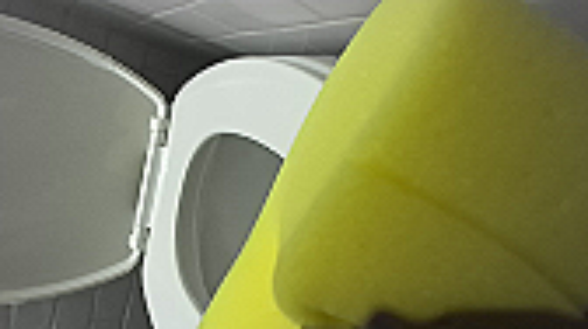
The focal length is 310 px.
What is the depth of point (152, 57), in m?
0.645
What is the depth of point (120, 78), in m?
0.443
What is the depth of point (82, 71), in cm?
42.2
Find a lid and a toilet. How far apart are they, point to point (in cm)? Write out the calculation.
Lid: pixel (82, 110), depth ≈ 43.7 cm
Toilet: pixel (138, 176), depth ≈ 47.9 cm
Gap across the image ≈ 11.4 cm
Depth gap = 47.9 − 43.7 = 4.2 cm
Distance = √(gap across the image² + depth gap²) = √(11.4² + 4.2²) = 12.1 cm
